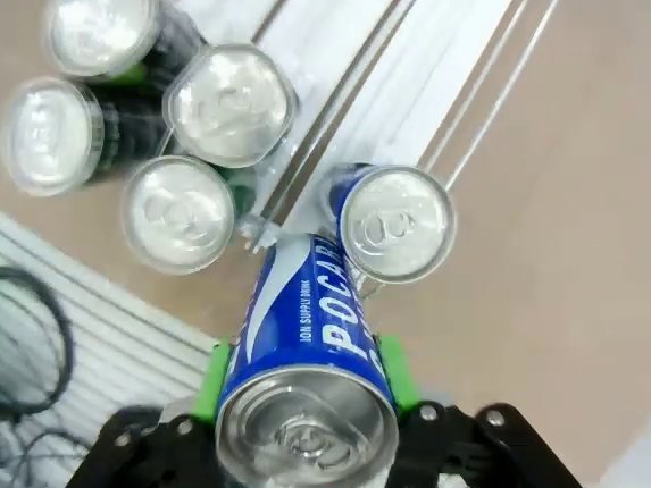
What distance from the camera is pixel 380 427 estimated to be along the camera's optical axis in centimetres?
10.7

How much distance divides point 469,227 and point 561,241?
0.097m

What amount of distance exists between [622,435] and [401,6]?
0.574m

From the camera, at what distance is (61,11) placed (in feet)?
0.445

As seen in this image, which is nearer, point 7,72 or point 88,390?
point 7,72

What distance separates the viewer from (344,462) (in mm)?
109

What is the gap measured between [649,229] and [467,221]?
22.3 centimetres

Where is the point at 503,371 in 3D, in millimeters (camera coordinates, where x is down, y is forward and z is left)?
(124, 365, -174)

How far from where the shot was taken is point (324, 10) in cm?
26.8

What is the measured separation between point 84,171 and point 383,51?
22.0cm

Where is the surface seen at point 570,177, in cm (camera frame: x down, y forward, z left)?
(-6.0, 31.8, -21.7)

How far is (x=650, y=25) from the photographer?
283 mm

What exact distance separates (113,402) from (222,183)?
50.1 centimetres

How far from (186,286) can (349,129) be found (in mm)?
178

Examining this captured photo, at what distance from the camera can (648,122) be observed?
309mm

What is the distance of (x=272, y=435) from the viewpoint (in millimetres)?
105

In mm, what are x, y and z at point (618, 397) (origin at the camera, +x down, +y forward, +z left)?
(187, 393, -362)

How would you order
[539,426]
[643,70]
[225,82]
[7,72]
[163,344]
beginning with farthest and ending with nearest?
[163,344], [539,426], [643,70], [7,72], [225,82]

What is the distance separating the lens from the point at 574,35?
0.285m

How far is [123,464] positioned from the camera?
8.2 centimetres

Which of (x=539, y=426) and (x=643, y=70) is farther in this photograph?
(x=539, y=426)

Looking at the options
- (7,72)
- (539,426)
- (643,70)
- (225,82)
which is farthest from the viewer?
(539,426)

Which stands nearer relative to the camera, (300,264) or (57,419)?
(300,264)
